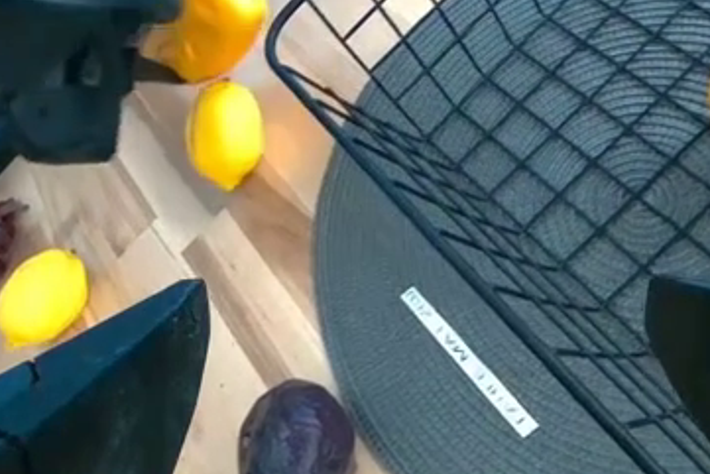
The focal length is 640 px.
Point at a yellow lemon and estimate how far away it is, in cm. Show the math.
Location: (42, 297)
Endpoints: (14, 270), (68, 325)
Size in pixels = √((68 - 14)² + (325 - 270)²) = 77 px
Actual size ≈ 5.3 cm
Depth = focal length × actual size / size in pixels = 640 × 5.3 / 77 = 44.1 cm
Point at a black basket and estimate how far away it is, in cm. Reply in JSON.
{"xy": [537, 42], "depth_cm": 38.2}
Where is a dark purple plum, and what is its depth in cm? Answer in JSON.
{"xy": [295, 441], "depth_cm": 30.2}
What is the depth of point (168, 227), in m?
0.456
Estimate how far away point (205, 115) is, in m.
0.419
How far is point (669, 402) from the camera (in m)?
0.285
